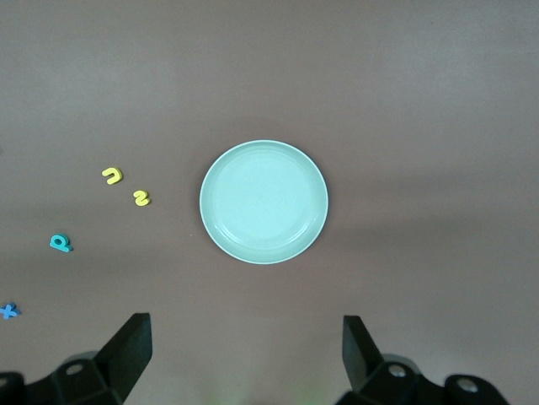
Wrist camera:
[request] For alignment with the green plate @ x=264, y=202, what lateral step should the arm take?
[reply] Right: 0.002 meters
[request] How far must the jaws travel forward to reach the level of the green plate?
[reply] 0.366 meters
